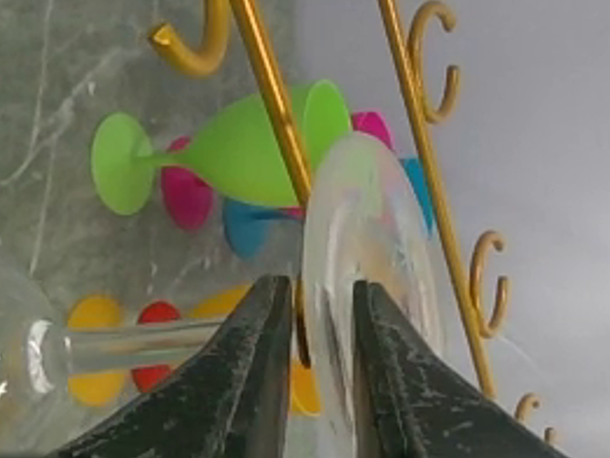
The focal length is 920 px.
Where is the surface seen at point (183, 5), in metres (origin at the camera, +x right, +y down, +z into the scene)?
(-0.101, -0.186, 0.756)

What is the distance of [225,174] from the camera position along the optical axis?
23.89 inches

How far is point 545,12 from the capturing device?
2.899 feet

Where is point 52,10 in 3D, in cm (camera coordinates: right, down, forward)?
(-16.9, -14.6, 60.7)

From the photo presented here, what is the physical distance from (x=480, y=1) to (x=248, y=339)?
2.799 feet

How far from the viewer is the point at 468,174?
3.025ft

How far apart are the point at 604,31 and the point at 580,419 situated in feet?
1.23

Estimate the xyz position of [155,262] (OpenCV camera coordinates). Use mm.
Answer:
(-114, 25, 705)

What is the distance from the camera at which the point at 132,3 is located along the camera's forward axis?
689 millimetres

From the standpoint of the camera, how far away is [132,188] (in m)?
0.68

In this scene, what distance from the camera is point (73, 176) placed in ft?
2.04

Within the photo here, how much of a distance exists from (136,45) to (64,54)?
0.288 feet

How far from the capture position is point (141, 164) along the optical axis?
0.68 metres

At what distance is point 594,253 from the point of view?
34.41 inches

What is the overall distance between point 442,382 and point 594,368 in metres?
0.83

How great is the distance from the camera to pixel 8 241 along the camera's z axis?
1.842ft
